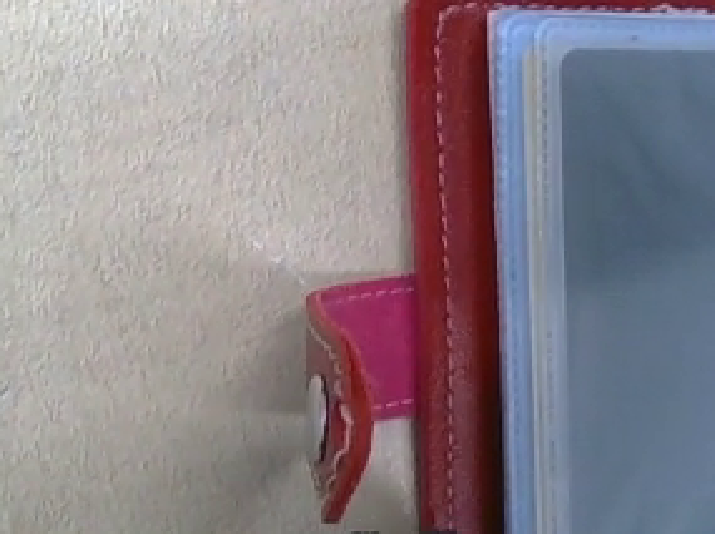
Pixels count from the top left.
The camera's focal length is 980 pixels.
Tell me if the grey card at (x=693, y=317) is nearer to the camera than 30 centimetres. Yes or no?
Yes.
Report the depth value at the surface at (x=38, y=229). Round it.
13 centimetres, roughly.
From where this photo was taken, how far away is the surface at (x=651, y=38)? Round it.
About 14 centimetres.
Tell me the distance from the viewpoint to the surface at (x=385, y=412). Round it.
Approximately 15 centimetres.
